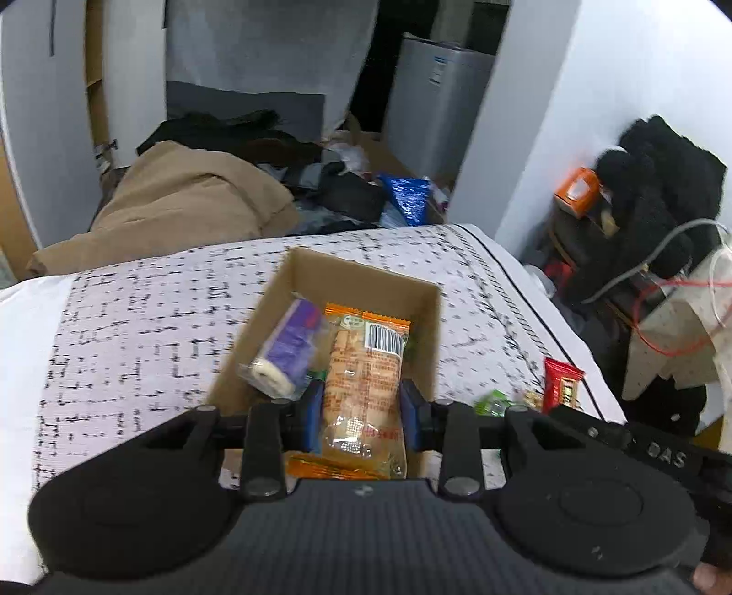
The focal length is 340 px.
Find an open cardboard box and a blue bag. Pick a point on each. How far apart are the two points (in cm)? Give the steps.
Open cardboard box: at (348, 270), depth ≈ 32.5 cm
Blue bag: at (410, 195), depth ≈ 111.1 cm
Difference across the image ≈ 38.5 cm
Depth difference = 111.1 - 32.5 = 78.6 cm
Straight-line distance = sqrt(difference across the image^2 + depth difference^2) = sqrt(38.5^2 + 78.6^2) = 87.5 cm
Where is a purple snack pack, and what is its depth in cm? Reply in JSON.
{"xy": [288, 353], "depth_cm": 27.9}
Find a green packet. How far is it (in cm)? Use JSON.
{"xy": [492, 403], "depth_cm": 31.2}
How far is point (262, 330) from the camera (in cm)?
28.5
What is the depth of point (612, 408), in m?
0.342
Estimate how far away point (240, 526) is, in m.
0.047
